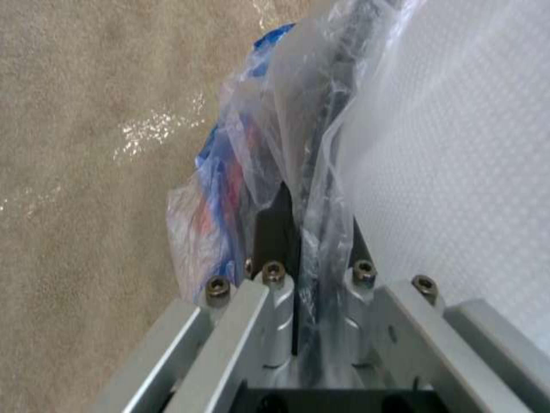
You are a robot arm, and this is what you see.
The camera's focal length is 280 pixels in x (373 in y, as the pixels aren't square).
- Depth-wise, which is further back, the spot at pixel (189, 128) or the spot at pixel (107, 373)?
- The spot at pixel (189, 128).
- In this photo, does the spot at pixel (118, 167) lie less than 0.2 metres from the point the shot was taken from? Return a boolean.
- False
- Length of the straight line joining the spot at pixel (189, 128) and the spot at pixel (118, 167)?
- Roughly 0.112 metres.
